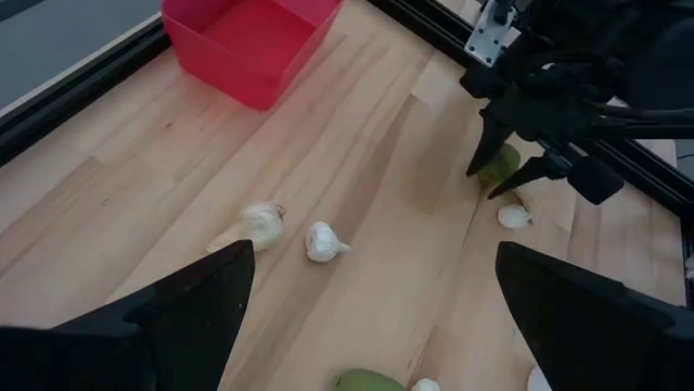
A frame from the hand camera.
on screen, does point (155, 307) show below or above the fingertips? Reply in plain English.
In the image, point (155, 307) is below the fingertips.
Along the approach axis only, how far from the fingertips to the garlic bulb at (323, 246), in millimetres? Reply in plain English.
Looking down the gripper's axis, the fingertips are behind the garlic bulb at (323, 246) by 181 mm.
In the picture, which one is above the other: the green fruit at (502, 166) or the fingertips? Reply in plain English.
The green fruit at (502, 166) appears above the fingertips in the picture.
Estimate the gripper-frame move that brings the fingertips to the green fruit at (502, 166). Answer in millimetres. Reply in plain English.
The TCP reaches the green fruit at (502, 166) after a tool-frame translation of 171 mm right, 51 mm down and 309 mm forward.
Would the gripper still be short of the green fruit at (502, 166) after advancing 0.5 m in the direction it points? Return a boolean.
false
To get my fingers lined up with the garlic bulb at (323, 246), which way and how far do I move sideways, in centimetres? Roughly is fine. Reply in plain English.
The left/right gap between the gripper fingers and the garlic bulb at (323, 246) measures 3 cm left.
